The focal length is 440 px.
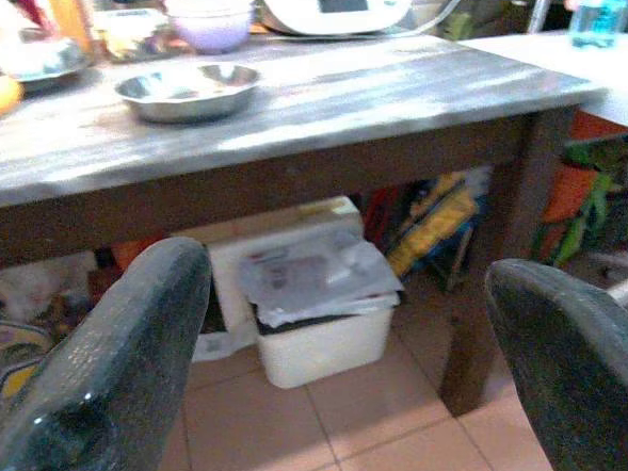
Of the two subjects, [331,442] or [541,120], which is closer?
[541,120]

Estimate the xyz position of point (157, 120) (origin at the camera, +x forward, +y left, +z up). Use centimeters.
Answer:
(43.6, 15.8, 11.6)

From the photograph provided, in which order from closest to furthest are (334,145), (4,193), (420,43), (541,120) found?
1. (4,193)
2. (334,145)
3. (541,120)
4. (420,43)

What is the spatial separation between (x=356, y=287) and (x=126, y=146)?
0.601 meters

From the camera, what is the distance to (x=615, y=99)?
1.689ft

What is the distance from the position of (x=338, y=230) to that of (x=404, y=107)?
0.586 m

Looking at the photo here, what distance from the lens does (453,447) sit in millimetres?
875

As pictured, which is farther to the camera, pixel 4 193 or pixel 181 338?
pixel 4 193

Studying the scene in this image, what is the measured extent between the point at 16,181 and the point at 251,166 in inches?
7.72

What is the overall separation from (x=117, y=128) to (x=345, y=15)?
49.2 cm

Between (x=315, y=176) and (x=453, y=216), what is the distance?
54.2 cm

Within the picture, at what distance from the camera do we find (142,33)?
0.666 metres

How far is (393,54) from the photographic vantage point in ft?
2.173

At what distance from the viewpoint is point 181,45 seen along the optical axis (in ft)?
2.350

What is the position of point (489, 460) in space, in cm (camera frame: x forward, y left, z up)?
(85.0, -35.0, -44.9)

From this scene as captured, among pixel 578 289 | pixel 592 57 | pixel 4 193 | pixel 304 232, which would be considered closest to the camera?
pixel 578 289

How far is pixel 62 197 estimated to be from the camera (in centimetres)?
37.7

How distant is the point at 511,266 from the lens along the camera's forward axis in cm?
9.2

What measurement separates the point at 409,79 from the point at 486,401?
2.452ft

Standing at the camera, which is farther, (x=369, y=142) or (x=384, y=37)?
(x=384, y=37)

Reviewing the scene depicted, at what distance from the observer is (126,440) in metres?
0.062

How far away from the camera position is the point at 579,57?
62.9 cm

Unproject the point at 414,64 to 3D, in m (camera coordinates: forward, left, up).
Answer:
(0.613, -0.142, 0.244)
